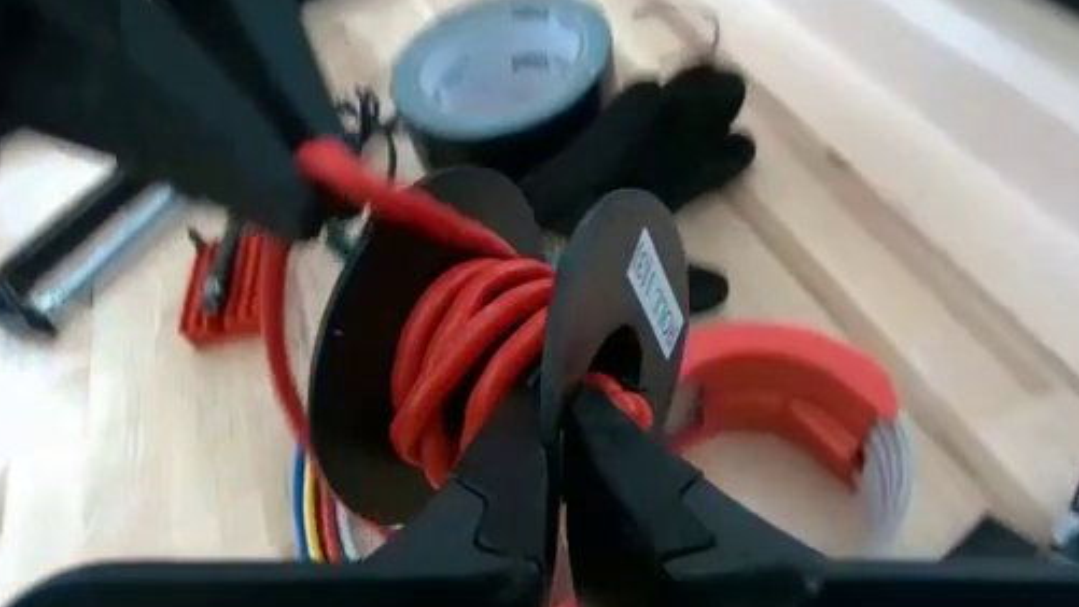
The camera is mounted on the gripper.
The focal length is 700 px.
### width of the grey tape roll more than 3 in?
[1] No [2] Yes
[2] Yes

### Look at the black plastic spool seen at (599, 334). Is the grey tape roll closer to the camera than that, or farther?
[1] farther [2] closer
[1] farther

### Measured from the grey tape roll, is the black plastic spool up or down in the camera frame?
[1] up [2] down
[2] down

